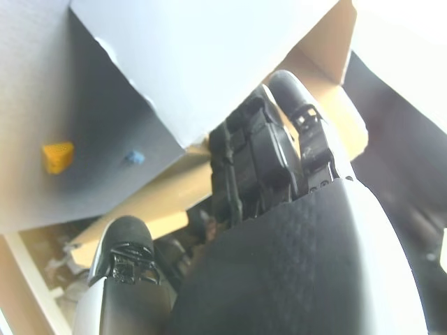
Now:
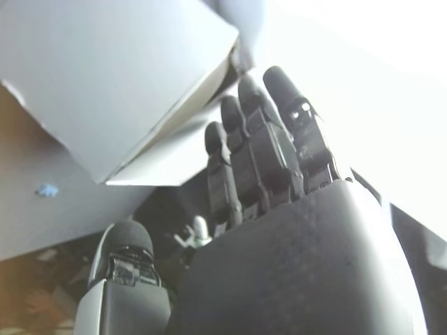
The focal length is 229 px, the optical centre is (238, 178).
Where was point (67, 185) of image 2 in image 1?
[152, 154]
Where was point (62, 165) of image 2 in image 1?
[149, 134]
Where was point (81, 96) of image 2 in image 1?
[170, 47]
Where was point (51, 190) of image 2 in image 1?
[138, 157]
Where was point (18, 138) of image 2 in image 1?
[112, 104]
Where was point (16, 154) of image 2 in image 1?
[110, 120]
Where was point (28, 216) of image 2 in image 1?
[119, 179]
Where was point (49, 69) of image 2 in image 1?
[139, 19]
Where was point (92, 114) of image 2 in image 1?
[181, 68]
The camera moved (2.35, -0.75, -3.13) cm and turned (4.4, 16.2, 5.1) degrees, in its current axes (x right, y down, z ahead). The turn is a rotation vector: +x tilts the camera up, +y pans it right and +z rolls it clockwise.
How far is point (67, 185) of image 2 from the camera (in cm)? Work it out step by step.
Match in image 1: (152, 154)
Lens distortion: small
With the camera's turn undone = (152, 154) rotated by (-4.4, -16.2, -5.1) degrees = (66, 181)
Parallax in y = 181 - 185 = -4 px, too small to triangulate
Estimated depth ≈ 42.2 cm
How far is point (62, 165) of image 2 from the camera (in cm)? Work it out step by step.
Match in image 1: (149, 134)
Lens distortion: small
With the camera's turn undone = (149, 134) rotated by (-4.4, -16.2, -5.1) degrees = (61, 159)
Parallax in y = 159 - 165 = -6 px, too small to triangulate
Estimated depth ≈ 37.2 cm
